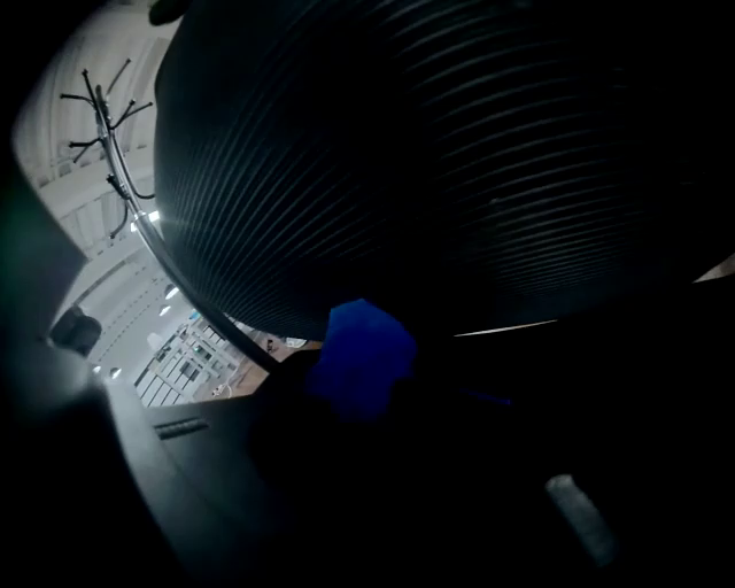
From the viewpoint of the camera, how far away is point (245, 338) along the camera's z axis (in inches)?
16.58

